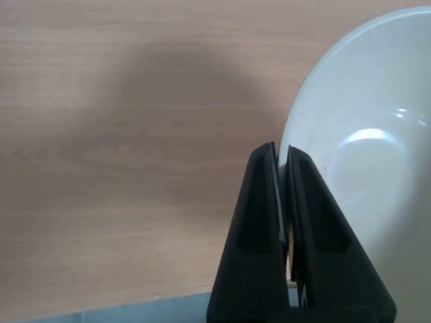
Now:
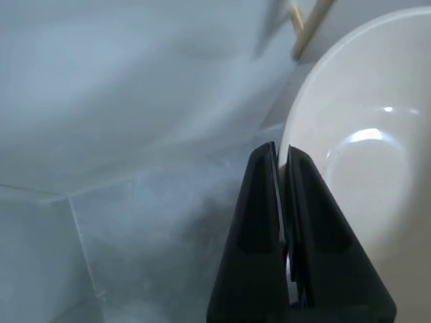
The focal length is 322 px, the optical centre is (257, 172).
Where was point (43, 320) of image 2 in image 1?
out of view
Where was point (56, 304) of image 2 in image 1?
out of view
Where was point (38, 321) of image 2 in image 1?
out of view
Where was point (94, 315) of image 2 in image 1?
out of view
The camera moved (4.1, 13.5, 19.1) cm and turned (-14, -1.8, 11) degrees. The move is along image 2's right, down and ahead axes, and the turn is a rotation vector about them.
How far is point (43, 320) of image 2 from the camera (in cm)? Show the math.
Match in image 1: out of view, so can't triangulate
Depth by eye ≈ 50.8 cm
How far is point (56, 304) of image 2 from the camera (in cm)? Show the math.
Match in image 1: out of view, so can't triangulate
Depth by eye ≈ 55.8 cm
